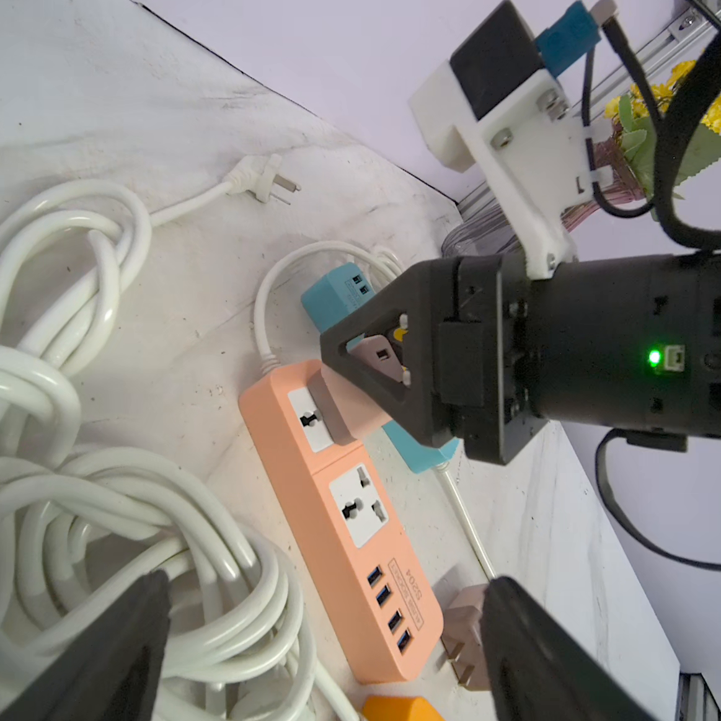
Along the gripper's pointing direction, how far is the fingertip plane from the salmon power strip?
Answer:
4.0 inches
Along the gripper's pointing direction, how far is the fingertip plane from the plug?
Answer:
5.0 inches
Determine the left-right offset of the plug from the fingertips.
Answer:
Right by 0.3 inches
